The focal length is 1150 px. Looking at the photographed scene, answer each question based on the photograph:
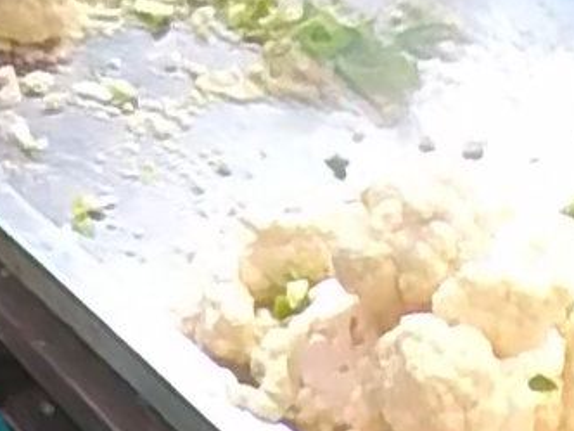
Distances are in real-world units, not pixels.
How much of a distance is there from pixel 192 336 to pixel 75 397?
103mm

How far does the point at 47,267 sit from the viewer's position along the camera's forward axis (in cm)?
68.0

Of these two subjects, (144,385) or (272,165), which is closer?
(144,385)

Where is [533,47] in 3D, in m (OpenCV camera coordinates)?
(0.243, -0.165, 1.126)

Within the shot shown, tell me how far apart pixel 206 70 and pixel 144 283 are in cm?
33.3

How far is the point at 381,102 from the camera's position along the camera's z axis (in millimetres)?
1033

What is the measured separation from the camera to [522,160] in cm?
94.9

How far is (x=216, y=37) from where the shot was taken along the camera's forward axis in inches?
43.19

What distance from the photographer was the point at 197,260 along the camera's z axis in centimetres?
79.5

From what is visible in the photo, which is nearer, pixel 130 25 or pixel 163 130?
pixel 163 130

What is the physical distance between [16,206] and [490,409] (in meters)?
0.34

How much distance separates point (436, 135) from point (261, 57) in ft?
0.61

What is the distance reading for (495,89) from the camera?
1.04 metres

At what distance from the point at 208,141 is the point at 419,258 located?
0.43m

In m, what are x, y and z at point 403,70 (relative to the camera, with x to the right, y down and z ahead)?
(0.108, -0.134, 1.057)

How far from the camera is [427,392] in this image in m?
0.50

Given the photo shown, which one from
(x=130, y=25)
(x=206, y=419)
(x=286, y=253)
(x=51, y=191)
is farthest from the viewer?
(x=130, y=25)

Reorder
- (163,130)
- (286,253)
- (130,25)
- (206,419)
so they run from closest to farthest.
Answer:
(206,419), (286,253), (163,130), (130,25)

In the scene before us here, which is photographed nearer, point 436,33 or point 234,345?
point 234,345

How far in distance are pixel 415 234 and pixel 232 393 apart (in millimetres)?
123

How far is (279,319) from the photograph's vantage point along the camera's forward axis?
0.64 m

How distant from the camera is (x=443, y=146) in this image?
96.0 centimetres

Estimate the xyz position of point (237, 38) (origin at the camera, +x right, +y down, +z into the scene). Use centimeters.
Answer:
(-4.7, -16.8, 108.7)
